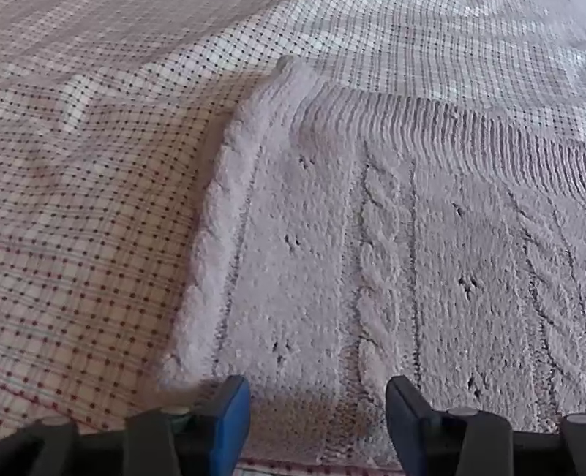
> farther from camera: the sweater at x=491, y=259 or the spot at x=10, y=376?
The sweater at x=491, y=259.
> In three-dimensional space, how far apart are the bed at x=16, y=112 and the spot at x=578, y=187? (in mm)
About 348 mm.
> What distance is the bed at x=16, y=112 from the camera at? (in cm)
About 29.7 cm.
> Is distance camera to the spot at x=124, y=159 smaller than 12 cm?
No.
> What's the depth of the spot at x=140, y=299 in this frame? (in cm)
About 21.1 cm.
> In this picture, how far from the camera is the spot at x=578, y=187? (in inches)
About 12.0 in.
